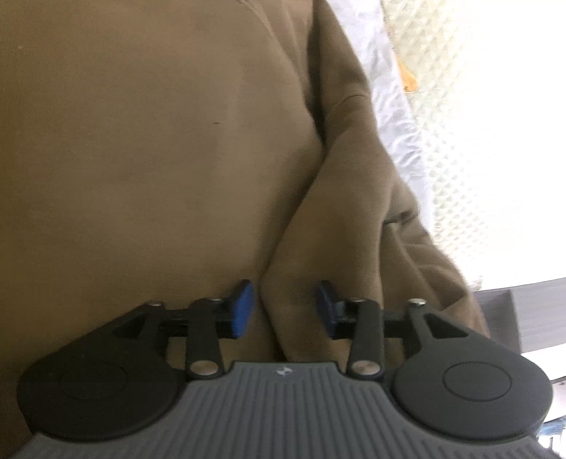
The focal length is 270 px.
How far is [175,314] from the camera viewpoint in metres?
0.088

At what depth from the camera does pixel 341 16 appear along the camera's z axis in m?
0.447

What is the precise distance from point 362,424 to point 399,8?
3.642 ft

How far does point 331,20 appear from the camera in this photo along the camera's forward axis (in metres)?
0.247

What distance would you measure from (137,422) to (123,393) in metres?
0.010

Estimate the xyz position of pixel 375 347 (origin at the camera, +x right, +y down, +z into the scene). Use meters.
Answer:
(0.026, 0.034, 0.070)

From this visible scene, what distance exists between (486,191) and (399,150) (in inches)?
27.57

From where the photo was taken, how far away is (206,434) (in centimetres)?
4.1

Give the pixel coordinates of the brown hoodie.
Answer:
[140, 158]

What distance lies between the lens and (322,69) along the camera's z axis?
0.253 m

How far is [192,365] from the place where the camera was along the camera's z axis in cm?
6.3

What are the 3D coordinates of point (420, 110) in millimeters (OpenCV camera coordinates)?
(527, -460, 892)

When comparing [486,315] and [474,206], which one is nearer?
[474,206]

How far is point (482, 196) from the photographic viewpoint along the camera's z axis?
103.0 cm

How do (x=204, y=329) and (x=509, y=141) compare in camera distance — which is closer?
(x=204, y=329)

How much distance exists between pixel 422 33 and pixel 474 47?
220 mm

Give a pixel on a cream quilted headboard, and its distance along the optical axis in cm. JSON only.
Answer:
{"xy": [443, 115], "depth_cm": 87.4}

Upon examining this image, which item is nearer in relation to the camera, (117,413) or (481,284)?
(117,413)

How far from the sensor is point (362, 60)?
21.16 inches
